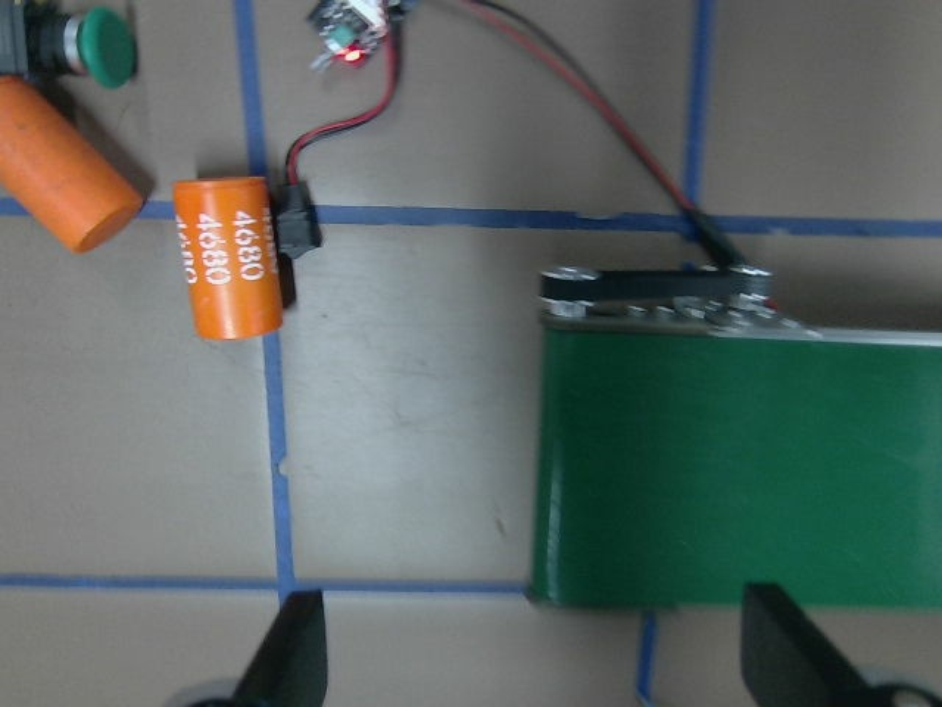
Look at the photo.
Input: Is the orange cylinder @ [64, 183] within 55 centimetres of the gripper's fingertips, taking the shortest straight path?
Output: yes
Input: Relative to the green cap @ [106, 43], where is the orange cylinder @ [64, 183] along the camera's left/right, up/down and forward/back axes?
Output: left: 2.1 centimetres, then down: 6.9 centimetres, then forward: 0.1 centimetres
